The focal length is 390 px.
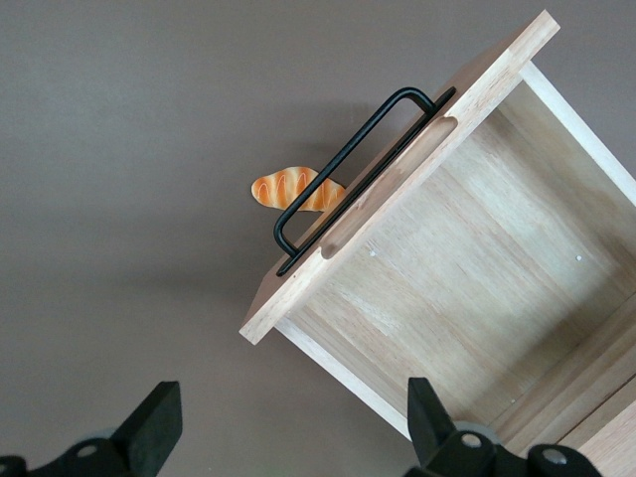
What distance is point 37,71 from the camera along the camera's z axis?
0.530m

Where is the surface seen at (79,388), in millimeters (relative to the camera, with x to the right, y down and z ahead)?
(-395, 236, 627)

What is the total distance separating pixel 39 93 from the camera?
53.6cm

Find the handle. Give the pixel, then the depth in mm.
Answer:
(364, 132), 295 mm

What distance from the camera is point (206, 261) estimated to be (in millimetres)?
589

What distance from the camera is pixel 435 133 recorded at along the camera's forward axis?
0.889ft

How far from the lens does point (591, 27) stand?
53.5cm

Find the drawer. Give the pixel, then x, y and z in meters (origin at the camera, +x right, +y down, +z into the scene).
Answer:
[466, 268], at (0.149, 0.025, 0.393)

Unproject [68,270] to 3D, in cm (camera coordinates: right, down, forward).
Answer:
(-38.8, 4.1, 58.7)

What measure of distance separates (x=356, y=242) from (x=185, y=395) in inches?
19.82

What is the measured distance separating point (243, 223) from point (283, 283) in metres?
0.322

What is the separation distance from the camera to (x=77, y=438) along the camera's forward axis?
646 millimetres

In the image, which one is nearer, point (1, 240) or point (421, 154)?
point (421, 154)

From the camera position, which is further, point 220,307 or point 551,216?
point 220,307

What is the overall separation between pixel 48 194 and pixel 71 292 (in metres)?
0.152

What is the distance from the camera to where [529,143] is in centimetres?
36.3

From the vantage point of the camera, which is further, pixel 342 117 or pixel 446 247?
pixel 342 117

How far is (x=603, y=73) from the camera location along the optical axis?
54.7 cm

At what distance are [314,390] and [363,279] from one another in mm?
328
